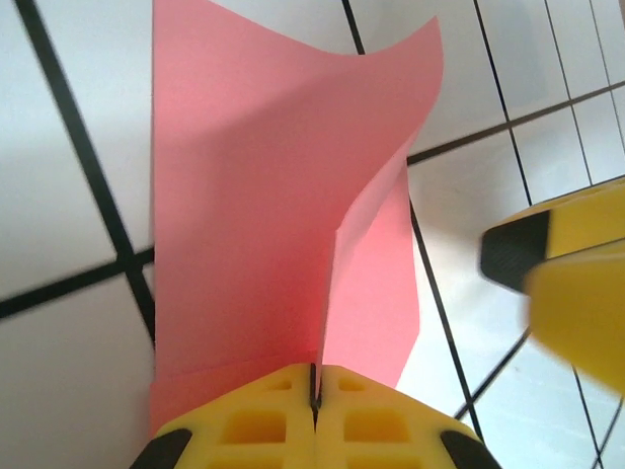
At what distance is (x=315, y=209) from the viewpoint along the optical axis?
0.405 feet

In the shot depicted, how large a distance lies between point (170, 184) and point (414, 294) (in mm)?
94

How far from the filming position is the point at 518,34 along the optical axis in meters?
0.232

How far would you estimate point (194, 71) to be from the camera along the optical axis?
0.341 ft

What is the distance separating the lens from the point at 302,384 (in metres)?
0.080

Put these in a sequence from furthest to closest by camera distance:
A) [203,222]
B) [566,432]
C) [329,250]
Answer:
[566,432], [329,250], [203,222]

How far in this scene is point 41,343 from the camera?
0.253 ft

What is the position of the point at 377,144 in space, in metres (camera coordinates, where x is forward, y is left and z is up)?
(0.145, -0.023, 0.032)

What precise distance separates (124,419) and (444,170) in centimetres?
14.4

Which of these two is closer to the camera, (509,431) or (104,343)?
(104,343)

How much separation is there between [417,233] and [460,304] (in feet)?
0.125

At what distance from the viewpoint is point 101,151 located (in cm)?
8.8

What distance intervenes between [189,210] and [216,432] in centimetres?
5.4

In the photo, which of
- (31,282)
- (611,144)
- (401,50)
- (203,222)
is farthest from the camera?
(611,144)

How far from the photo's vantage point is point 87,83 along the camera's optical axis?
88mm

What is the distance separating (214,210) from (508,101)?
0.599ft

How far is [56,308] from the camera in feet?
0.260

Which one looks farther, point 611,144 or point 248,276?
point 611,144

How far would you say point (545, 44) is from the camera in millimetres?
257

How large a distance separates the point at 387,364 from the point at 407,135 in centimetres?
8.6

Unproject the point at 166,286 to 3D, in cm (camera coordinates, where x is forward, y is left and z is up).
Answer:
(9.3, 3.4, -1.2)

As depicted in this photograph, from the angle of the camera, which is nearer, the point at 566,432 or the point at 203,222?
the point at 203,222

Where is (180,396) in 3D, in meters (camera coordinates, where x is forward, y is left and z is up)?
(0.092, 0.031, -0.038)
